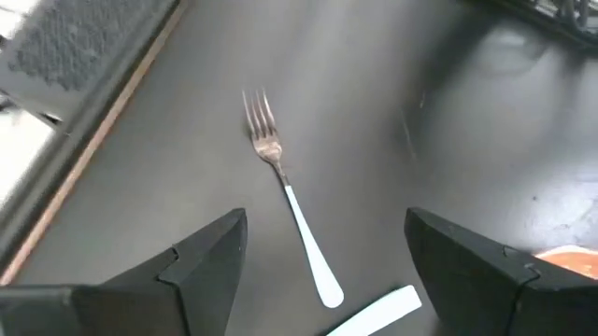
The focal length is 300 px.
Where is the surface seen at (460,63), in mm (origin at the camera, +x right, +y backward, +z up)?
(167, -316, 112)

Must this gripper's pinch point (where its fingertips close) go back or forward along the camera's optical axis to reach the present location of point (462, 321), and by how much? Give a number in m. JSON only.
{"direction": "back", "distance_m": 0.034}

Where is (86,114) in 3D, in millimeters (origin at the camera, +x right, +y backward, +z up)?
(-163, -228, 43)

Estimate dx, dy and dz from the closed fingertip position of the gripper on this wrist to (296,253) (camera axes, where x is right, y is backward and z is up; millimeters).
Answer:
(-14, -131, -47)

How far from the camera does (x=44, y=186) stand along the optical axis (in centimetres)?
21.3

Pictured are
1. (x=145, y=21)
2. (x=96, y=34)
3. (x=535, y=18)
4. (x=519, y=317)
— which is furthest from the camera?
(x=535, y=18)

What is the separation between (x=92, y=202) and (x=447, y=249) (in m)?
0.236

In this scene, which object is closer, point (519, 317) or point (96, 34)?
point (519, 317)

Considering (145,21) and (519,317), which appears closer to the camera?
(519,317)

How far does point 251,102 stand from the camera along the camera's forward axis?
260 millimetres

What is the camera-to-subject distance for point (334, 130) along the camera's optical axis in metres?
0.270

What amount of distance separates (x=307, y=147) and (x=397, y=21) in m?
0.172

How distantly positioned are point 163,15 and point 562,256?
408 millimetres

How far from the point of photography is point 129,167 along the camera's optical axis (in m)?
0.229

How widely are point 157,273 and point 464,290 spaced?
7.2cm

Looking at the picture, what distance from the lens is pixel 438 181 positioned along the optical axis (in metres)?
0.280

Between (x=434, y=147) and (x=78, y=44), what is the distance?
312 mm

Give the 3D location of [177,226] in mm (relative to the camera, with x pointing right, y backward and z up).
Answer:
(-93, -227, -42)

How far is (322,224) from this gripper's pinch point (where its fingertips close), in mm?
142

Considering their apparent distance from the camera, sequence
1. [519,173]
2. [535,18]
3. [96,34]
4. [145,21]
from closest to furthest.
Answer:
[96,34]
[145,21]
[519,173]
[535,18]

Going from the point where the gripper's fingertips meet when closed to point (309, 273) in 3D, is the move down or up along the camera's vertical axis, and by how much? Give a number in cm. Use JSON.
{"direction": "down", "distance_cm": 6.3}

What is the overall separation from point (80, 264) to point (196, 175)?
99 millimetres

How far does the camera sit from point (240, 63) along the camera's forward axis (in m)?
0.266

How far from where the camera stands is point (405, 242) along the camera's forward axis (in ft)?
0.855

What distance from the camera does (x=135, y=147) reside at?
233 mm

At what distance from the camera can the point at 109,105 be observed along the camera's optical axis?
23.6cm

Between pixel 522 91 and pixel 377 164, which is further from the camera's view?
pixel 522 91
